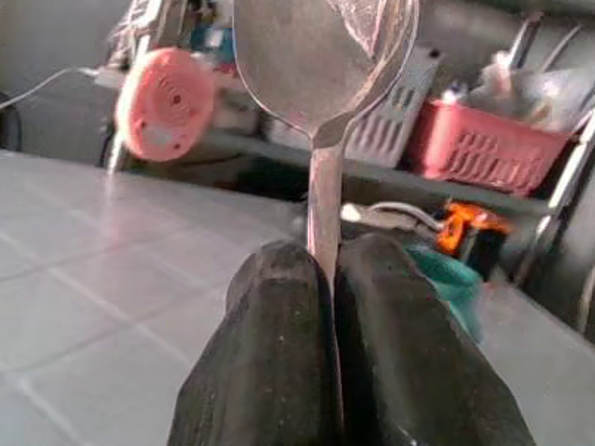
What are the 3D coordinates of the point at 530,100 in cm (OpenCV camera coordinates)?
(40.9, -21.7, 107.5)

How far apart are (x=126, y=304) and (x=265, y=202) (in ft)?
1.47

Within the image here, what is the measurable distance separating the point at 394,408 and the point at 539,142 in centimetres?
102.8

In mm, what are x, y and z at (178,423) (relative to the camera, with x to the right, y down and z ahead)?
(-13, 22, 64)

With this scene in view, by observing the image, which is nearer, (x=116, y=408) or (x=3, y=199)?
(x=116, y=408)

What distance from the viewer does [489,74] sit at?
1.13 meters

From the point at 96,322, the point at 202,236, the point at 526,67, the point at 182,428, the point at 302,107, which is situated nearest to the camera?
the point at 182,428

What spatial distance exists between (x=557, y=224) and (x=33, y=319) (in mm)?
932

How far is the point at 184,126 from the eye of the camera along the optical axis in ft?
2.67

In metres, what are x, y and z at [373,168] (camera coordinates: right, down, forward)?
(0.118, -0.086, 0.943)

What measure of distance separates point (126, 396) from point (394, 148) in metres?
0.68

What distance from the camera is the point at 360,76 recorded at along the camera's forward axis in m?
0.12

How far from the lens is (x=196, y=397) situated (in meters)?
0.07

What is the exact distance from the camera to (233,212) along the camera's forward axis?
0.80 metres

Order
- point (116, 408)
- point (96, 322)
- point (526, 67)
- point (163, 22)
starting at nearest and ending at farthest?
point (116, 408) → point (96, 322) → point (163, 22) → point (526, 67)

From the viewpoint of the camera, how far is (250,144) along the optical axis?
88.9 cm

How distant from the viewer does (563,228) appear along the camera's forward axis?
1085 millimetres

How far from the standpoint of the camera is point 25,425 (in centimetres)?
30.4

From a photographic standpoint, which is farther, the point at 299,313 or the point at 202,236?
the point at 202,236

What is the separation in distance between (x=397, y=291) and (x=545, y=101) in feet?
3.53

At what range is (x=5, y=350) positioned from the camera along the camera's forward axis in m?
0.36

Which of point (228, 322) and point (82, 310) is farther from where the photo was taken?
point (82, 310)
